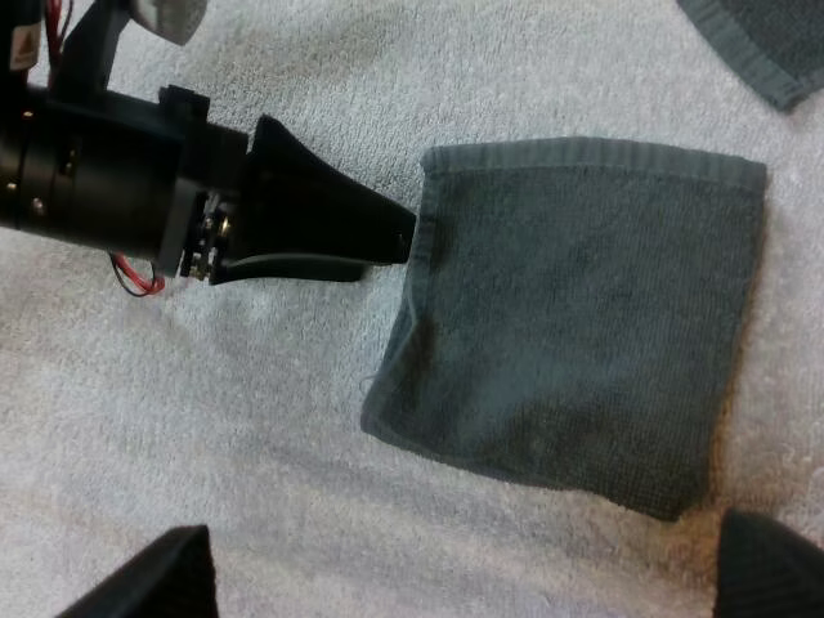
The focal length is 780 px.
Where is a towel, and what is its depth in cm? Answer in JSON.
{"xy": [559, 357], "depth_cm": 33.3}
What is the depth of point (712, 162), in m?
0.317
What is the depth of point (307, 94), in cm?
42.4
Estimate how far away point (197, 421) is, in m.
0.406
